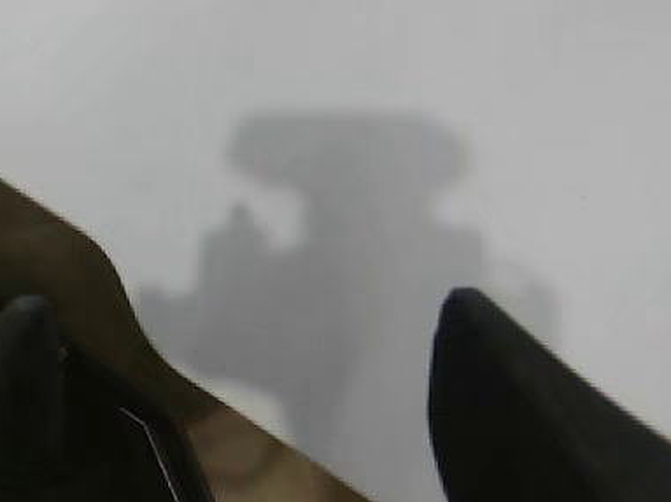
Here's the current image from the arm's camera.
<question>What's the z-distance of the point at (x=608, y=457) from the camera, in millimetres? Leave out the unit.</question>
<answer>83</answer>
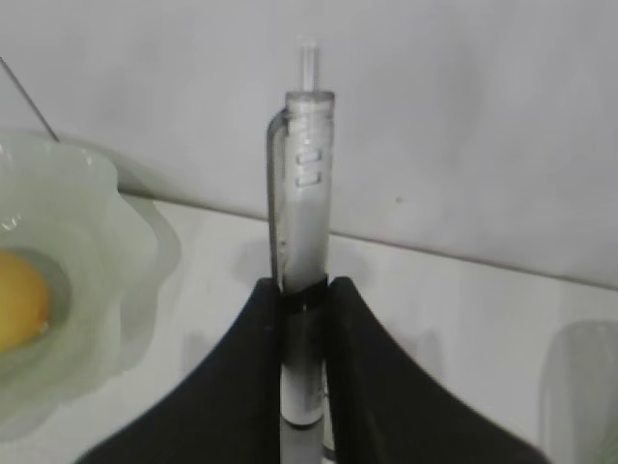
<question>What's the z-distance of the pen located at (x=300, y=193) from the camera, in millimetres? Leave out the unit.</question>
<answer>100</answer>
